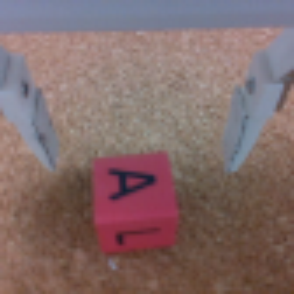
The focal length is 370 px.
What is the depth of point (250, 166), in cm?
21.1
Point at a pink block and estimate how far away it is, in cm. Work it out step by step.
Pixel: (134, 208)
Opposite edges: (97, 206), (174, 198)
Apparent size = √((174 - 97)² + (206 - 198)²) = 77 px
Physical size ≈ 3.1 cm
Depth = focal length · physical size / apparent size = 370 · 3.1 / 77 = 14.9 cm
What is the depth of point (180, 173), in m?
0.208
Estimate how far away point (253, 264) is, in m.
0.176
